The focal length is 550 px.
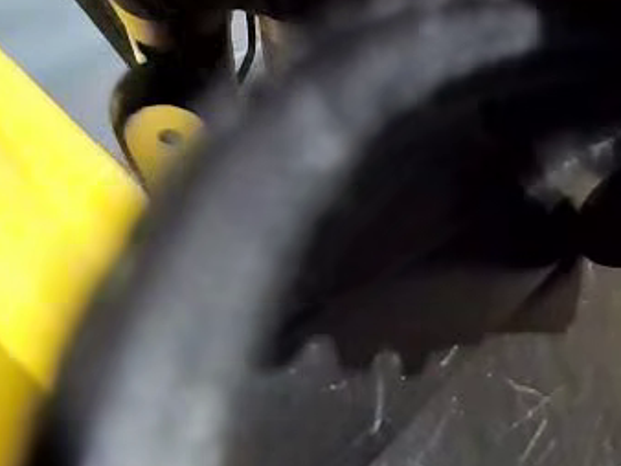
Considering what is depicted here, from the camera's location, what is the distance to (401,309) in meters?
0.130

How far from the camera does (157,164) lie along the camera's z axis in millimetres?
99

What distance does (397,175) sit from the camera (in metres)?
0.099

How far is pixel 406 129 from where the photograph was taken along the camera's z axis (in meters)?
0.089

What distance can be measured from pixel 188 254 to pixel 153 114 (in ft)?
0.113

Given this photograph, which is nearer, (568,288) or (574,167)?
(574,167)

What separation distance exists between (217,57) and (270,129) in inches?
0.52

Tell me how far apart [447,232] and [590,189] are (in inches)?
1.17

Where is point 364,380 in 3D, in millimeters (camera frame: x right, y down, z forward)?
(13, 36, 133)

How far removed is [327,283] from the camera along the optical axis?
125mm

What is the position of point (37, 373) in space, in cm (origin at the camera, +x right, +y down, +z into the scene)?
(-5.2, 2.8, 12.1)

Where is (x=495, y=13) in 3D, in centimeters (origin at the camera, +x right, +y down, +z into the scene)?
(2.3, -2.8, 7.0)

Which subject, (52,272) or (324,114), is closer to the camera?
(324,114)

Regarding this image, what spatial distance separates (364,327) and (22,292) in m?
0.072

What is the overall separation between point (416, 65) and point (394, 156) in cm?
2.0

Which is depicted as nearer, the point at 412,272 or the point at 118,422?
the point at 118,422

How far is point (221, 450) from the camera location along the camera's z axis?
0.324 ft

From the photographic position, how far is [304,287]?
0.117 metres

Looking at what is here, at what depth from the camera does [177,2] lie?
0.291 ft

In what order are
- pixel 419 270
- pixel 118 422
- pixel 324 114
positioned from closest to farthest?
pixel 118 422
pixel 324 114
pixel 419 270

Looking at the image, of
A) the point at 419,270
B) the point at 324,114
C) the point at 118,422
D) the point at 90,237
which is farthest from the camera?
the point at 90,237

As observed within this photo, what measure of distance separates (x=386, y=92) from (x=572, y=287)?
86 millimetres

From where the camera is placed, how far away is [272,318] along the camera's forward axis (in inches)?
4.31
